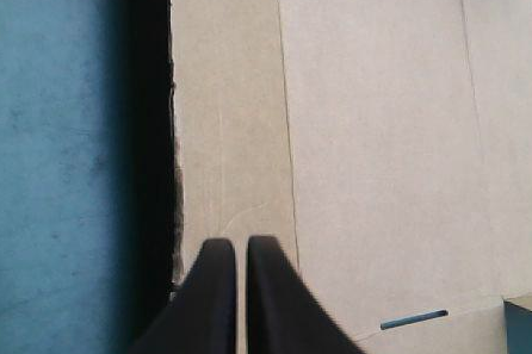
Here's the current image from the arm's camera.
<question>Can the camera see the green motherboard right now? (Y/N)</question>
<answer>N</answer>
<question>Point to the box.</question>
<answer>(373, 107)</answer>
